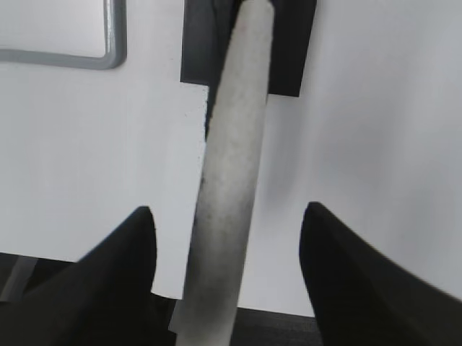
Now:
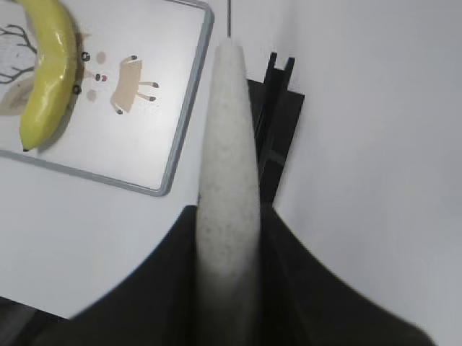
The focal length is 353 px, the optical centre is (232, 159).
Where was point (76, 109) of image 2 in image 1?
out of view
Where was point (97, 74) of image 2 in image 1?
out of view
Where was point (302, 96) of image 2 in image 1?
out of view
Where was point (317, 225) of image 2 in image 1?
[390, 74]
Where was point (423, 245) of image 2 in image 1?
out of view
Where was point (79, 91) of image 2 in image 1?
out of view
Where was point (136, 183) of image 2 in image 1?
[61, 51]
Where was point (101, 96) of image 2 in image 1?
out of view
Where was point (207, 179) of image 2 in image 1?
moved
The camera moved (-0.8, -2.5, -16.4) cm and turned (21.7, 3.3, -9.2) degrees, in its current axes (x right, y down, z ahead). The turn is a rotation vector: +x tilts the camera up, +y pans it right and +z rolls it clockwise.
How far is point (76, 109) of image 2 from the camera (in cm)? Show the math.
Same point in image 1: out of view, so can't triangulate
Depth ≈ 39.2 cm
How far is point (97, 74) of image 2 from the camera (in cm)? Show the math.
Same point in image 1: out of view, so can't triangulate
Depth ≈ 39.1 cm
